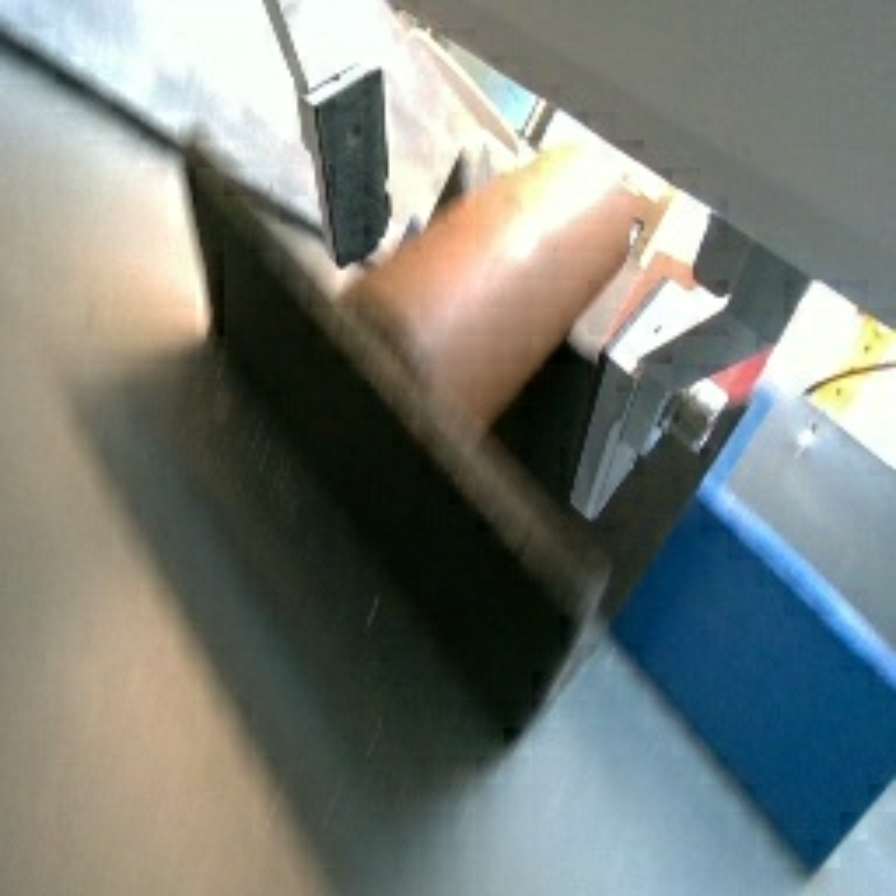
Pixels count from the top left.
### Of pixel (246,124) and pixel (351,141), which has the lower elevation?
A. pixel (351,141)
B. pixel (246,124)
B. pixel (246,124)

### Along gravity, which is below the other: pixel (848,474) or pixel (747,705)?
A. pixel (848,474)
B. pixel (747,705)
B. pixel (747,705)

